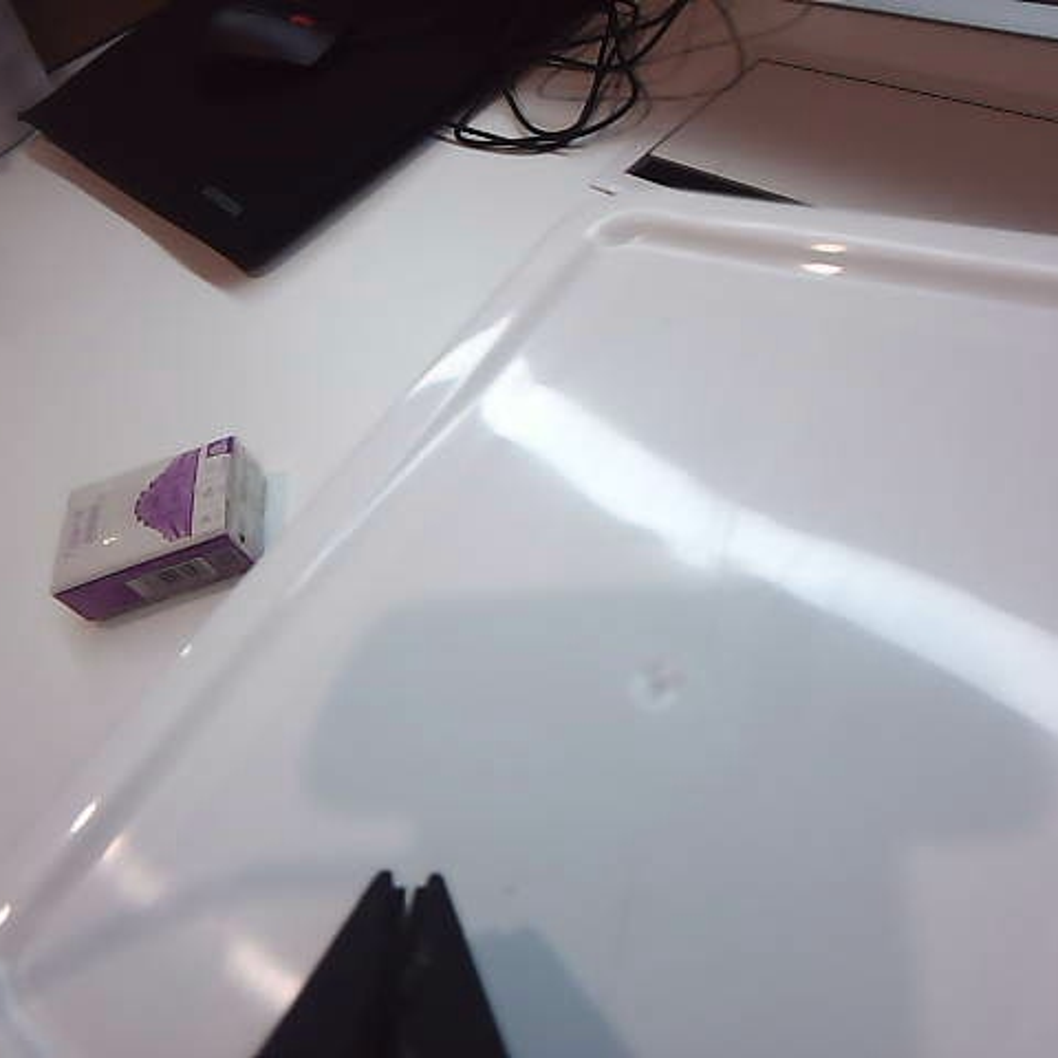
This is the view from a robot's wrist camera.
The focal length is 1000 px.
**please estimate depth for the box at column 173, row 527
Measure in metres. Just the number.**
0.375

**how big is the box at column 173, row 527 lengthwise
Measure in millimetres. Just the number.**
81

